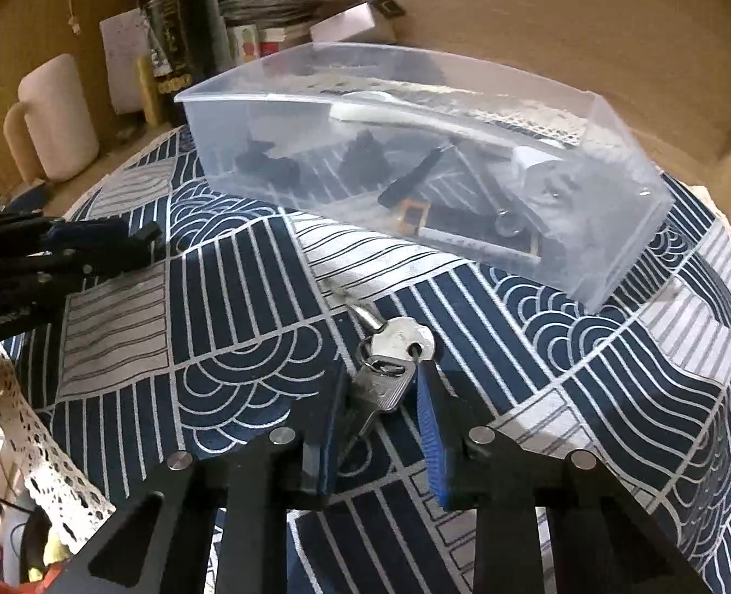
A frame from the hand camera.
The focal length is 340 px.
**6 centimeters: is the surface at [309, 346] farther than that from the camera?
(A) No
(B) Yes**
B

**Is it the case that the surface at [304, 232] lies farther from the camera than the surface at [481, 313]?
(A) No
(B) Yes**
B

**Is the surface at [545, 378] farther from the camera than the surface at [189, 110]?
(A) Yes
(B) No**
B

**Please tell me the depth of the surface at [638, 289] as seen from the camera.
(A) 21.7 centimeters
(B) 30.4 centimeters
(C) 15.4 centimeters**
C

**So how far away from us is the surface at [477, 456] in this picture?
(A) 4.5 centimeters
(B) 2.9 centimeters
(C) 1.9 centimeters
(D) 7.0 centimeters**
D

